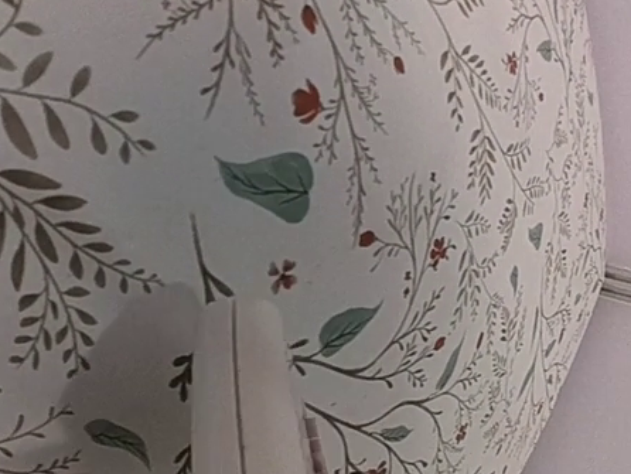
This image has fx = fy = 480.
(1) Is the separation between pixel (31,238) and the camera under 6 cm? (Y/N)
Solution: N.
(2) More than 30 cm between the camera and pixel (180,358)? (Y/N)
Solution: N.
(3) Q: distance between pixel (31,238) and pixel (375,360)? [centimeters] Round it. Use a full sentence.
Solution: The 3D distance between pixel (31,238) and pixel (375,360) comes to 13 cm.
